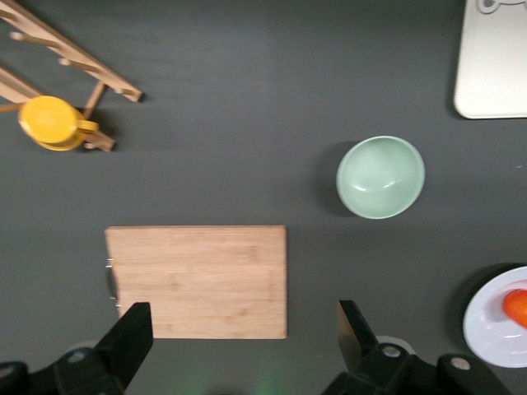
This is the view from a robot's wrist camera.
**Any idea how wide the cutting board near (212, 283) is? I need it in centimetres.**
The cutting board near (212, 283): about 33.1 cm.

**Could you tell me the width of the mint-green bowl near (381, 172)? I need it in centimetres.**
13.6 cm

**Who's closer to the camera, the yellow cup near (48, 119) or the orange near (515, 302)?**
The closer one is the yellow cup.

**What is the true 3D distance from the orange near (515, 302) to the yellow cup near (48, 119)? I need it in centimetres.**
Best guess: 82.6 cm.

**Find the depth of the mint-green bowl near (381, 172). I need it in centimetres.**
Maybe 54.3 cm.

